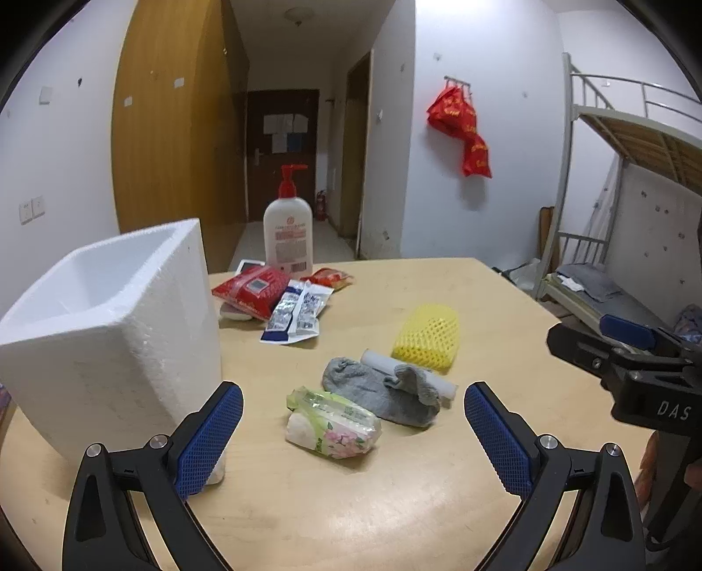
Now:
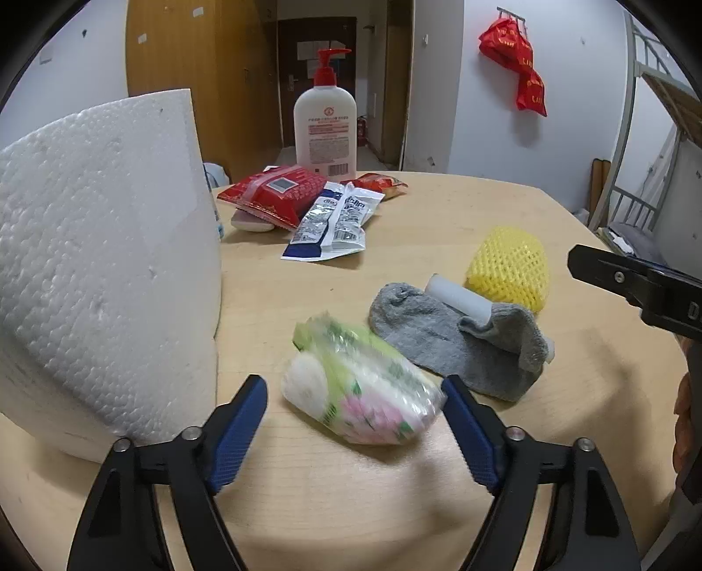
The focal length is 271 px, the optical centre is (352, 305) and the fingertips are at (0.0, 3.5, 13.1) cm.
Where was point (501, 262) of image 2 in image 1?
[417, 335]
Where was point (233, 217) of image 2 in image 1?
[221, 308]
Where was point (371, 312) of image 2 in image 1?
[323, 377]
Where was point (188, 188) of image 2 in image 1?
[204, 299]
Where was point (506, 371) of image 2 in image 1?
[419, 408]
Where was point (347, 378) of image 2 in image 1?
[323, 421]
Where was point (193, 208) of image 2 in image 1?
[206, 312]
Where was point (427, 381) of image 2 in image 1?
[367, 413]
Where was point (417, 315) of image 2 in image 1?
[354, 377]
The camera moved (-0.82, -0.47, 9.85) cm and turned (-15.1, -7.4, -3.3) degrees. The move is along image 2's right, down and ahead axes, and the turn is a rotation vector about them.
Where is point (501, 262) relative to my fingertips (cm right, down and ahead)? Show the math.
Match in image 1: (417, 335)
Lens distortion: too large to triangulate
Depth ≈ 20.3 cm
Right of the camera ≈ 12.6 cm
Down from the camera ≈ -3.7 cm
Offset = (right, down, depth) - fingertips = (12.6, -3.7, 20.3) - (0.0, 3.5, 13.1) = (12.6, -7.2, 7.2) cm
Is that point where the fingertips would close? no
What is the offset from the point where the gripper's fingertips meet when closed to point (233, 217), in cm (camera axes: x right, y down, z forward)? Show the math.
Match in image 1: (221, 308)
Lens distortion: large, but it has little effect on this depth
With the camera's turn undone = (221, 308) rotated by (15.1, 7.4, 3.3) degrees = (260, 230)
Disparity in x = 260 - 233 = 27 px
Pixels from centre = 260 - 352 = -92 px
Depth = (focal length * move right - pixels from centre * move ahead) / disparity = (271 * (-0.82) - (-92) * 9.85) / 27 = (-222.22 - (-906.2)) / 27 = 683.98 / 27 = 25.3 cm
Right of the camera ≈ -12.4 cm
Down from the camera ≈ -9.2 cm
Offset = (right, down, depth) - fingertips = (-12.4, -9.2, 25.3) - (0.0, 3.5, 13.1) = (-12.4, -12.7, 12.2) cm
Is that point where the fingertips would close? no
